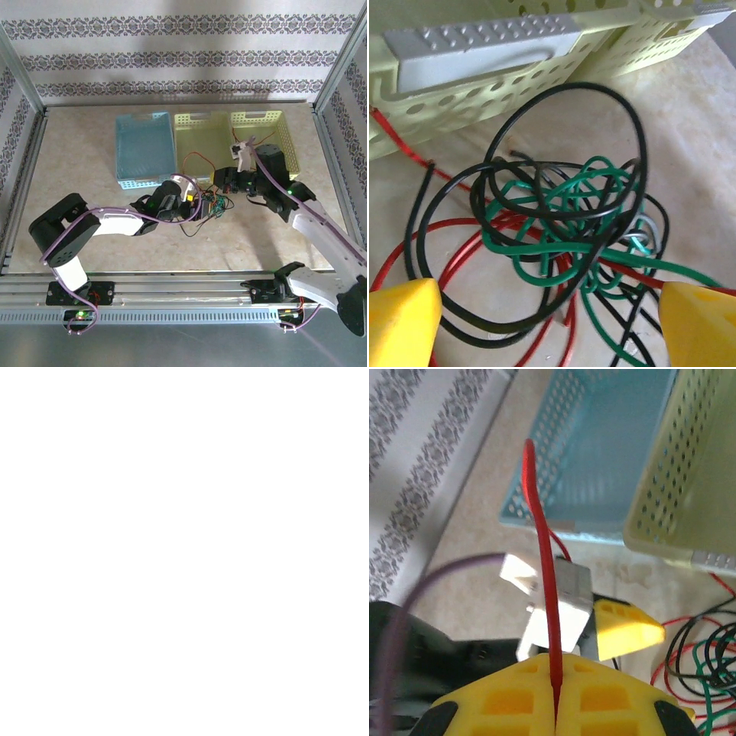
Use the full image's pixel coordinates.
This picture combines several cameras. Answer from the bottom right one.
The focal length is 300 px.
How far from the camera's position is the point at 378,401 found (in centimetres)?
63.0

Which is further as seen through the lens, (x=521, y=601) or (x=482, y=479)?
(x=482, y=479)

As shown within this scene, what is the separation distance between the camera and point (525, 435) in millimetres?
611

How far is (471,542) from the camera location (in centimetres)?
60.6

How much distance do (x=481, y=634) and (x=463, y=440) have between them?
1.700 feet

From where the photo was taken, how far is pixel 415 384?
2.198 feet

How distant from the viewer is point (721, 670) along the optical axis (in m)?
0.230

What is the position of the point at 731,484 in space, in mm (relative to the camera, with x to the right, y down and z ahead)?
(177, -68, 298)

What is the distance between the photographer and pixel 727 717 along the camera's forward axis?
24.0cm

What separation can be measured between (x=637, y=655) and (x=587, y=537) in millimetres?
150

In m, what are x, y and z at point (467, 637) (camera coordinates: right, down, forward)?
(-0.145, 0.144, 0.507)

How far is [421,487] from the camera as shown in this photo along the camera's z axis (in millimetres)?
723

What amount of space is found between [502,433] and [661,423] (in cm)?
47.8

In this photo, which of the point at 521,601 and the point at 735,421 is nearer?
the point at 735,421

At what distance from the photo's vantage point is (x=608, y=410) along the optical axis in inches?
18.09

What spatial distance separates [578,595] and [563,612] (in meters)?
0.012

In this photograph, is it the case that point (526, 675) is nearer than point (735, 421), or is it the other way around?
point (526, 675)
